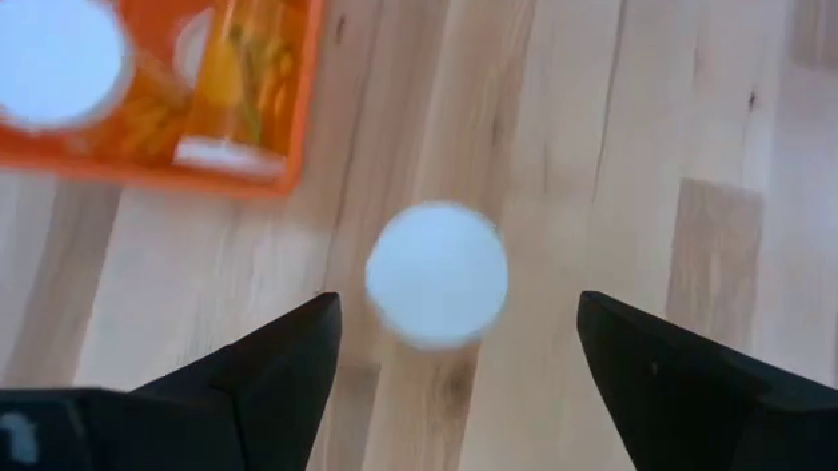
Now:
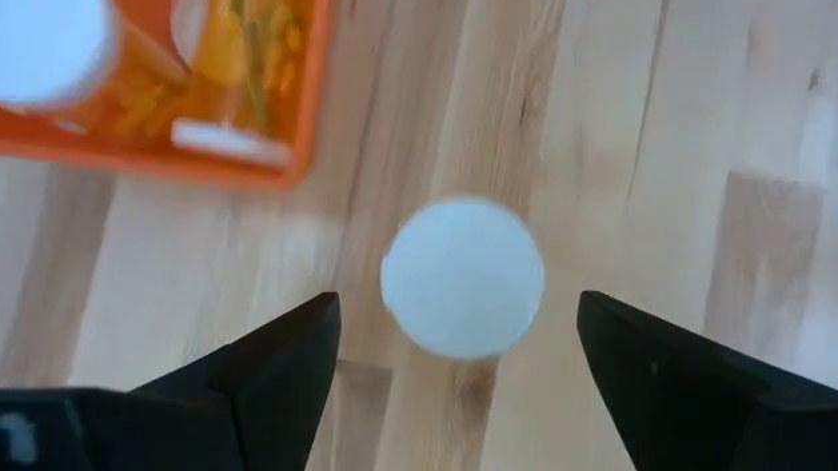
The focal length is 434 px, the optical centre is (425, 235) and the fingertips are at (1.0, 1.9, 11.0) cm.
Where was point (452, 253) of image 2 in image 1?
[430, 252]
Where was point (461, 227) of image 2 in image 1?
[439, 230]
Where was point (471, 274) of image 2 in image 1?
[447, 270]
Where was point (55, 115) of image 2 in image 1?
[66, 136]
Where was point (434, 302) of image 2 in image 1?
[413, 295]
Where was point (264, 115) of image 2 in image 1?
[260, 132]
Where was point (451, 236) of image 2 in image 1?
[429, 237]
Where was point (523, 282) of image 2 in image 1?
[491, 278]
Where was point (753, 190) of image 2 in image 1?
[703, 195]
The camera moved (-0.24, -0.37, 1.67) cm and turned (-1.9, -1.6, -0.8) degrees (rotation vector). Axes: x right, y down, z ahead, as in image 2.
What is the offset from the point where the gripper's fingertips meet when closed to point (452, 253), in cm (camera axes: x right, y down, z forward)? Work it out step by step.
Same point in image 1: (430, 252)
Lens distortion: small
With the camera's turn undone = (430, 252) rotated by (1.9, 1.6, 0.8) degrees = (442, 238)
Shift in y = 238 - 253 = -15 px
Pixels from centre = 238 - 235 = 3 px
Depth = (focal length · move down - pixels from centre · move ahead) / shift = (434 · (-0.37) - 3 · 1.67) / (-15) = (-160.58 - 5.01) / (-15) = -165.59 / (-15) = 11.0 cm
Right of the camera = (x - centre x) · depth / focal length = (452 - 425) · 11.0 / 434 = 0.7 cm
Down from the camera = (y - centre y) · depth / focal length = (253 - 235) · 11.0 / 434 = 0.5 cm
Offset = (right, down, depth) - fingertips = (0.7, 0.5, 11.0) - (1.0, 1.9, 11.0) = (-0.3, -1.4, 0.0) cm
Between the fingers? maybe
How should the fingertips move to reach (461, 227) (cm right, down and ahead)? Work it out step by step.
Same point in image 1: (439, 230)
Lens distortion: small, but there's too little parallax to triangulate reliably
Depth ≈ 12.0 cm
Right of the camera = (x - centre x) · depth / focal length = (461 - 425) · 12.0 / 434 = 1.0 cm
Down from the camera = (y - centre y) · depth / focal length = (227 - 235) · 12.0 / 434 = -0.2 cm
Offset = (right, down, depth) - fingertips = (1.0, -0.2, 12.0) - (1.0, 1.9, 11.0) = (0.0, -2.1, 1.0) cm
Between the fingers? no
